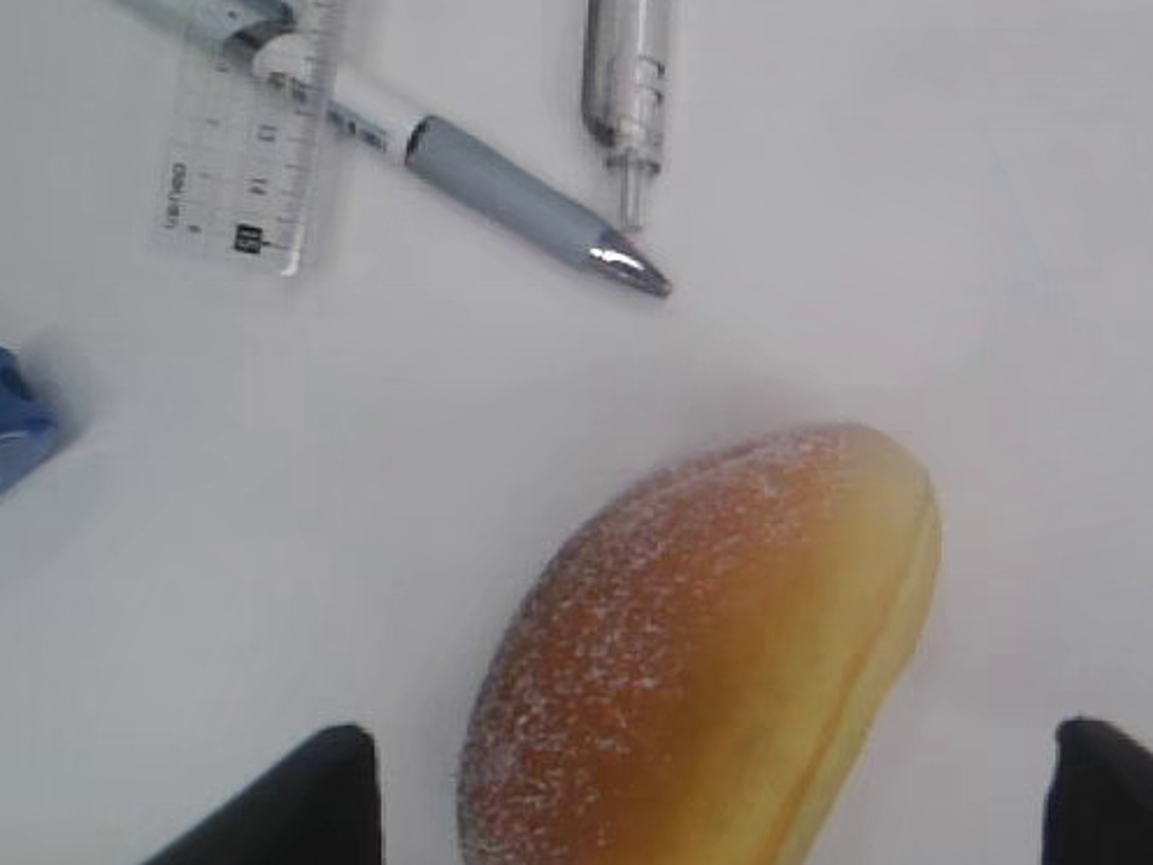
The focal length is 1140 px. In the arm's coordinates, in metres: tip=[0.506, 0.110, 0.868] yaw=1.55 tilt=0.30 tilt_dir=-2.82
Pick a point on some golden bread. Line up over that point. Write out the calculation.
Golden bread: pixel (693, 726)
Spot straight below the gripper: (741, 691)
Gap right in the picture ~ -0.007 m
Gap up in the picture ~ -0.005 m
Picture right, in the arm's axes = (cos(yaw), sin(yaw)) = (cos(1.55), sin(1.55)) = (0.021, 1.000)
Picture up, in the arm's axes = (-sin(yaw), cos(yaw)) = (-1.000, 0.021)
Move = gap right * picture right + gap up * picture up = -0.007 * (0.021, 1.000) + (-0.005) * (-1.000, 0.021) = (0.005, -0.007) m
Goal = tip + move = (0.506, 0.110) + (0.005, -0.007) = (0.511, 0.103) m
Distance to move = sqrt(0.005**2 + (-0.007)**2) = 0.009 m
Lined up before the move (within 0.02 m)? 0.009 < 0.02, so yes
